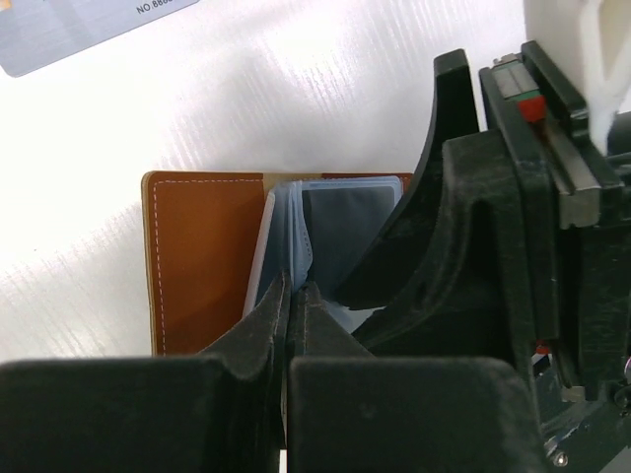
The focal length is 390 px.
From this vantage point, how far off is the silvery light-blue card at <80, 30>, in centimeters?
Roughly 15.7 cm.
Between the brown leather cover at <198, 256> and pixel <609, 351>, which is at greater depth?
The brown leather cover at <198, 256>, I'd say.
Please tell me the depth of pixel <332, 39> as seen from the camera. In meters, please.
That's 0.194 m.
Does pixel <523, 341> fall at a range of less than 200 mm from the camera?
yes
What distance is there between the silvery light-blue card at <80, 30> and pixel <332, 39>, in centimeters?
It comes to 11.2 cm.
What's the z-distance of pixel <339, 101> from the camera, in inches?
Estimated at 7.8 in.
